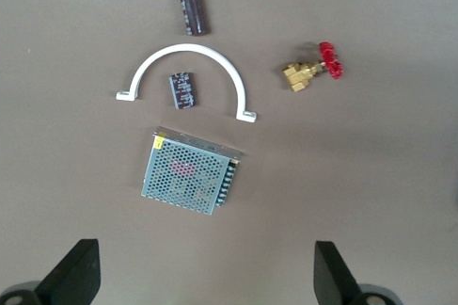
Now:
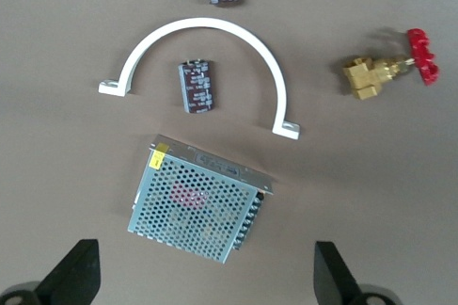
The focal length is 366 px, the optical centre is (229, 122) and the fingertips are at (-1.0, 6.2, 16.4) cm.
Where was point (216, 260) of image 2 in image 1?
[205, 212]
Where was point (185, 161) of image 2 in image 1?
[178, 142]
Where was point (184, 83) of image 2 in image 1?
[174, 89]
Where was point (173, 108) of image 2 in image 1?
[168, 107]
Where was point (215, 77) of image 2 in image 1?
[195, 83]
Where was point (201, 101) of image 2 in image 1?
[186, 100]
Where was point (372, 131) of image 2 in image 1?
[306, 113]
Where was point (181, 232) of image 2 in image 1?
[179, 193]
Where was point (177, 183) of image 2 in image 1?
[173, 158]
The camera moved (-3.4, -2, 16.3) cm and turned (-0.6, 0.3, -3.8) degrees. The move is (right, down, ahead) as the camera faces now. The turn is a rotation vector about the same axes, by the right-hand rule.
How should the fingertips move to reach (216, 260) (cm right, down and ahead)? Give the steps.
Same point in image 1: (205, 212)
Lens distortion: small
Without the rotation = (205, 212) rotated by (0.6, -0.3, 3.8) degrees = (197, 206)
Parallax in y = 206 - 260 = -54 px
Pixels from centre = 206 - 122 = 84 px
Depth = (focal length * move down - pixels from centre * move ahead) / parallax = (366 * (-2) - 84 * 16.3) / (-54) = (-732 - 1369.2) / (-54) = -2101.2 / (-54) = 38.9 cm
Right of the camera = (x - centre x) * depth / focal length = (216 - 229) * 38.9 / 366 = -1.4 cm
Down from the camera = (y - centre y) * depth / focal length = (260 - 122) * 38.9 / 366 = 14.7 cm
Offset = (right, down, depth) - fingertips = (-1.4, 14.7, 38.9) - (-1.0, 6.2, 16.4) = (-0.4, 8.5, 22.5) cm
Between the fingers? no
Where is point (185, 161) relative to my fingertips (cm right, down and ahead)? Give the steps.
Same point in image 1: (178, 142)
Lens distortion: small
Without the rotation = (178, 142) rotated by (0.6, -0.3, 3.8) degrees = (175, 135)
Parallax in y = 135 - 161 = -26 px
Pixels from centre = 135 - 122 = 13 px
Depth = (focal length * move down - pixels from centre * move ahead) / parallax = (366 * (-2) - 13 * 16.3) / (-26) = (-732 - 211.9) / (-26) = -943.9 / (-26) = 36.3 cm
Right of the camera = (x - centre x) * depth / focal length = (185 - 229) * 36.3 / 366 = -4.4 cm
Down from the camera = (y - centre y) * depth / focal length = (161 - 122) * 36.3 / 366 = 3.9 cm
Offset = (right, down, depth) - fingertips = (-4.4, 3.9, 36.3) - (-1.0, 6.2, 16.4) = (-3.4, -2.3, 19.9) cm
Between the fingers? no
